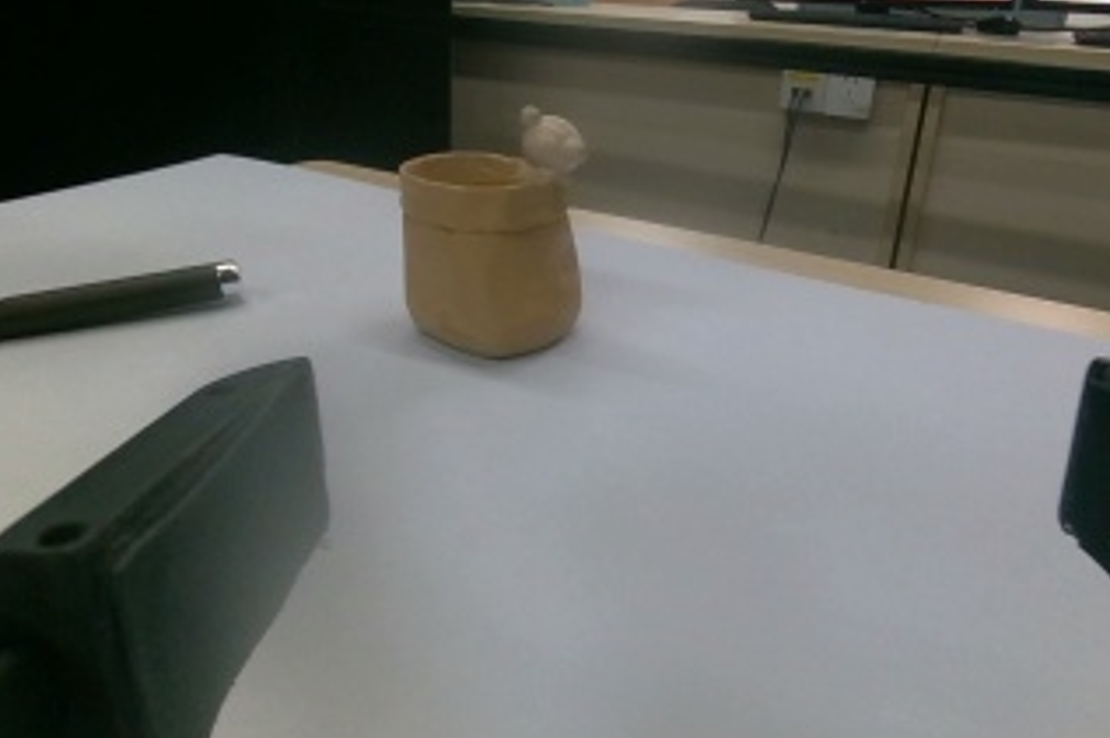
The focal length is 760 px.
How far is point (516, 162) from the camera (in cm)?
36.8
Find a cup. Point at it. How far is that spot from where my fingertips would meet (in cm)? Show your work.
Where the fingertips would meet: pixel (682, 390), depth ≈ 11.2 cm
Cup: pixel (484, 229), depth ≈ 32.0 cm
Ahead = object depth − fingertip depth = 32.0 − 11.2 = 20.8 cm
Right of the fingertips ≈ -6.6 cm
Down from the fingertips ≈ -5.2 cm
Total distance = √(ahead² + right² + down²) = √(20.8² + (-6.6)² + (-5.2)²) = 22.4 cm
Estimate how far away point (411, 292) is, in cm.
35.5
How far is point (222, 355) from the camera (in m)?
0.34
